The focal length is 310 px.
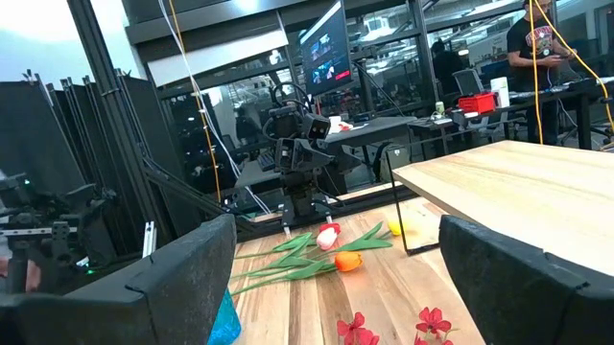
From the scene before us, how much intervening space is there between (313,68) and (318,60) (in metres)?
0.084

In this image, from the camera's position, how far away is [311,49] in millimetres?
1577

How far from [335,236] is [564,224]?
1.481 feet

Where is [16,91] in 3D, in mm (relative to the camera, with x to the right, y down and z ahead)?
(-1990, -546, 2059)

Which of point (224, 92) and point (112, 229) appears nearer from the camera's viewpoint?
point (112, 229)

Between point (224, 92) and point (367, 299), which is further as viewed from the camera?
point (224, 92)

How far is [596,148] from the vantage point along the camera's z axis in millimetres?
3287

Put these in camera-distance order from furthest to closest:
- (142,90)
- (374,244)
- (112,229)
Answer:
1. (142,90)
2. (112,229)
3. (374,244)

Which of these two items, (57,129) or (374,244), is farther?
(57,129)

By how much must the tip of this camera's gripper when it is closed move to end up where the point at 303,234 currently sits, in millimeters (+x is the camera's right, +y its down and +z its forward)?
(-34, 122, 602)

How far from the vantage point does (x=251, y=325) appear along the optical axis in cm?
44.4

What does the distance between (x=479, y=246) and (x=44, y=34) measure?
134.71 inches

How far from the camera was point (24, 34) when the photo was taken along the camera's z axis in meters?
2.294

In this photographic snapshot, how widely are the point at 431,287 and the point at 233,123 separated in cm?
337.8

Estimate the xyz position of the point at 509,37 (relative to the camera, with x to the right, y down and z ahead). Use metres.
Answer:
(2.024, -1.399, 3.177)

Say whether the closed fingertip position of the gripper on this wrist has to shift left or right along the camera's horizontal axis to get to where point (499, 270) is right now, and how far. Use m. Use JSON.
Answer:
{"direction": "right", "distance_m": 0.036}

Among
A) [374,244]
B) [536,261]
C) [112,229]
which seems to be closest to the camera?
[536,261]

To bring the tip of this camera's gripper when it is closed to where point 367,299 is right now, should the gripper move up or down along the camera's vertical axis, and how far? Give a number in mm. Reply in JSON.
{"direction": "down", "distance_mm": 160}

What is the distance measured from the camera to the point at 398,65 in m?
3.494

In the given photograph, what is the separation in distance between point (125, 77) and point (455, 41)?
3393 millimetres

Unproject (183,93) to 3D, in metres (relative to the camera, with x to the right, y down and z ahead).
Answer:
(-1.461, -0.895, 3.468)

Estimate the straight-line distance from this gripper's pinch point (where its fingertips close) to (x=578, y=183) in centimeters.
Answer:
29.7

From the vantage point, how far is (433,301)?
400 mm

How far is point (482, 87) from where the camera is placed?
2.837 m

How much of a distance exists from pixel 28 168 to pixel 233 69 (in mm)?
2089

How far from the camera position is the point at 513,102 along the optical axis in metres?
2.449

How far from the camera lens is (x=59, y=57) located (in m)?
2.512
